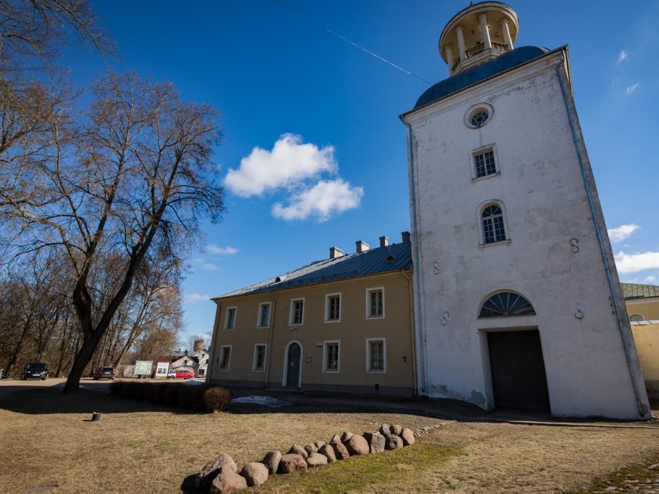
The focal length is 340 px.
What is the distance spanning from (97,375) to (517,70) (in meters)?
43.0

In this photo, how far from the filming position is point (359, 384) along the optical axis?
57.5 ft

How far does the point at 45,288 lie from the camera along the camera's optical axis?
1936cm

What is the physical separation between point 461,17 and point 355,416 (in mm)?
22069

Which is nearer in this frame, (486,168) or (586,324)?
(586,324)

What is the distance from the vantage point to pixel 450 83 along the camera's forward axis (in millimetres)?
17975

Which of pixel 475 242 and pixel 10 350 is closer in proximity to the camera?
pixel 475 242

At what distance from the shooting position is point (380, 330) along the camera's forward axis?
17.5 m

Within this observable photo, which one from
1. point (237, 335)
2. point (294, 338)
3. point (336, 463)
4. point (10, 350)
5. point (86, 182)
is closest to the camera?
point (336, 463)

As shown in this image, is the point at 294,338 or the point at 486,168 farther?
the point at 294,338

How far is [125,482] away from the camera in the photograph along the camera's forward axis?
491cm

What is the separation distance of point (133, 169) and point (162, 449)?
13731 millimetres

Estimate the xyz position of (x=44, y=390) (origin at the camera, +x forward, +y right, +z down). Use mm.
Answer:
(17558, -14027, 7126)

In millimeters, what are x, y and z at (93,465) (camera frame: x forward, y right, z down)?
(5755, -3838, 3578)

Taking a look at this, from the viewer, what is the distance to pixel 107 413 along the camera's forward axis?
36.8ft

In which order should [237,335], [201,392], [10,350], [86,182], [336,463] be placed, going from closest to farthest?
[336,463]
[201,392]
[86,182]
[237,335]
[10,350]

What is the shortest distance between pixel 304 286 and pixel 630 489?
19.0 meters

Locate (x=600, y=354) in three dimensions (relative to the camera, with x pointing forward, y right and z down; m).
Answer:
(10.86, 9.22, 3.66)

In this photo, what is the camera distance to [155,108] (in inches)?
688

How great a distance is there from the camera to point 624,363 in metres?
10.4

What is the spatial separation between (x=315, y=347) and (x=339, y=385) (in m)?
2.77

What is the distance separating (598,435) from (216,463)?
8487 millimetres

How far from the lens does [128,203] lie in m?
15.5
